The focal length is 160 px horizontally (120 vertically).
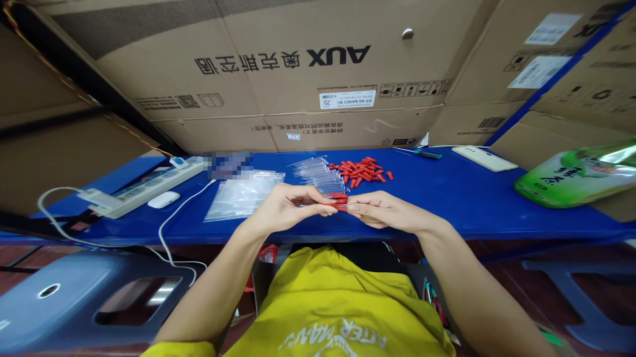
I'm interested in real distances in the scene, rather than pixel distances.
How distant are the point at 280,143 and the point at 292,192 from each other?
40.2cm

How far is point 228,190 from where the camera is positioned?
1.353ft

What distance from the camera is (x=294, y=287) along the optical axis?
348 millimetres

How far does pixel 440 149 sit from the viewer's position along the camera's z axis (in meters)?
0.56

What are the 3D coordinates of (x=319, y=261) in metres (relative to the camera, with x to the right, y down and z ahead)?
(-0.007, 0.272, 0.400)

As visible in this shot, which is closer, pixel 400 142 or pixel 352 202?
pixel 352 202

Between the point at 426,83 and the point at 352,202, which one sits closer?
the point at 352,202

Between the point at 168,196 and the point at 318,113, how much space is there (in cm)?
50.2

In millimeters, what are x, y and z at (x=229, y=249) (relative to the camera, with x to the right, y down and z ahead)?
(-136, 133, 230)

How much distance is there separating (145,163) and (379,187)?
773mm

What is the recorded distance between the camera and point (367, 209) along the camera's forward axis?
0.24m

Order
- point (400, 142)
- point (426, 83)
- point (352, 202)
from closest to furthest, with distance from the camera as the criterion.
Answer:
1. point (352, 202)
2. point (426, 83)
3. point (400, 142)

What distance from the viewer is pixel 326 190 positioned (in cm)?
40.8

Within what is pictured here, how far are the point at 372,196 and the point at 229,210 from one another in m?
0.32

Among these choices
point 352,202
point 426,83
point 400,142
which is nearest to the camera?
point 352,202

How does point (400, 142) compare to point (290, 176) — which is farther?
point (400, 142)

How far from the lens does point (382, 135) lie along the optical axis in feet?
1.74

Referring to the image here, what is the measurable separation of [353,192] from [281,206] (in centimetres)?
23.0

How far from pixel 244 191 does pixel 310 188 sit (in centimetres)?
25.7

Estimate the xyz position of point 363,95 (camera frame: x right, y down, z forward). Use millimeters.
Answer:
(106, -292, 410)

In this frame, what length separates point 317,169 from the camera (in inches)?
18.83

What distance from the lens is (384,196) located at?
0.24 m

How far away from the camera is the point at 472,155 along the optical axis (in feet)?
1.69
